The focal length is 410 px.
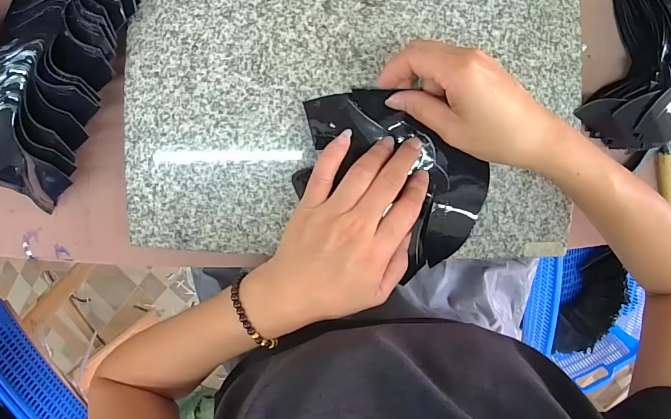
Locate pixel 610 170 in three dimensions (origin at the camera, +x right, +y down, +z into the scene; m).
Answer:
(0.197, -0.025, 0.245)

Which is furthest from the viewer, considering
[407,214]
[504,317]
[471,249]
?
[504,317]

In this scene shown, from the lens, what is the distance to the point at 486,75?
0.778 feet

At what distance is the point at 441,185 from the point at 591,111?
0.16m

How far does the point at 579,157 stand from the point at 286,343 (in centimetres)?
25.7

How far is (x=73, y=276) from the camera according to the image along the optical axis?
2.790 ft

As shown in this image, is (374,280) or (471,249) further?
(471,249)

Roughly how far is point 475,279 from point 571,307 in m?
0.60

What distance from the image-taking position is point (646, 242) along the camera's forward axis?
250mm

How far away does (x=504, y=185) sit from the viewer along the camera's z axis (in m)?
0.33

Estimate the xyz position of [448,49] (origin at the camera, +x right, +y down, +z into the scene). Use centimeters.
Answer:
(7.5, -10.3, 24.6)

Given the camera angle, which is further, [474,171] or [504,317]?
[504,317]

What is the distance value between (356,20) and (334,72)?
0.146 ft

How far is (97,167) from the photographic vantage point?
34.2 cm

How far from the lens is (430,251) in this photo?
0.33 metres

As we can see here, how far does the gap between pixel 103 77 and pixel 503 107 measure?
304mm

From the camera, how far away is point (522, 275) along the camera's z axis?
17.09 inches

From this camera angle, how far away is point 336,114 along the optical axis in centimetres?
30.7

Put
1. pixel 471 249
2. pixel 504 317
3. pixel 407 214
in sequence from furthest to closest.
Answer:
pixel 504 317 → pixel 471 249 → pixel 407 214

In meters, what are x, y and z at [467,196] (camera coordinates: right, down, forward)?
(0.106, -0.009, 0.319)

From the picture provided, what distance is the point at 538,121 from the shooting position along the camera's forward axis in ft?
0.80

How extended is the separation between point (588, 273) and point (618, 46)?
65.1 centimetres
